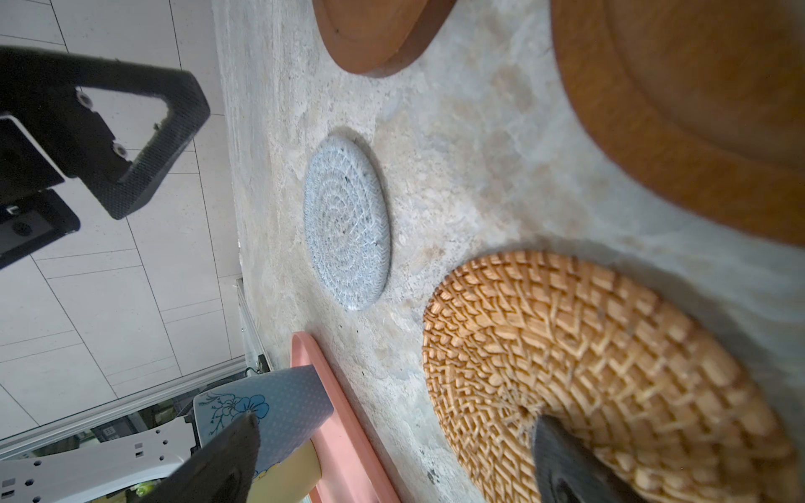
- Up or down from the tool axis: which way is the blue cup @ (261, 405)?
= down
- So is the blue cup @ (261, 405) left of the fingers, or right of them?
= left
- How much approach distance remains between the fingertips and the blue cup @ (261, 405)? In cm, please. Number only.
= 10.5
